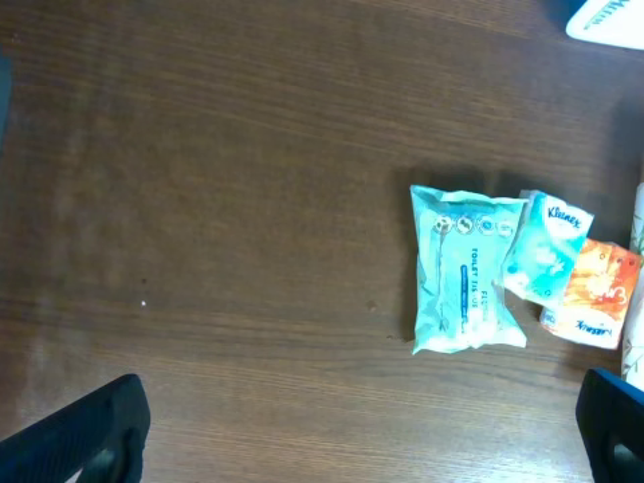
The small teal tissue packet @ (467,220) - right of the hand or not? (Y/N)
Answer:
Y
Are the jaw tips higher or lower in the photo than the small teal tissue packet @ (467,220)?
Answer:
lower
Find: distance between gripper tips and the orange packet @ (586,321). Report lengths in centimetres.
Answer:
28.4
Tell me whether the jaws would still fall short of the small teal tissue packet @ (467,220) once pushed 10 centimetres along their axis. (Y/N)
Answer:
Y
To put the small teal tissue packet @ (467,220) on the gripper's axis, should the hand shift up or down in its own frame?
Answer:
down
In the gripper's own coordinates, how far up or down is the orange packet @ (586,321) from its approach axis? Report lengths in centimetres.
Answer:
down by 12.3
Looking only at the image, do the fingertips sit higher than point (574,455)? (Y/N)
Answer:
Y
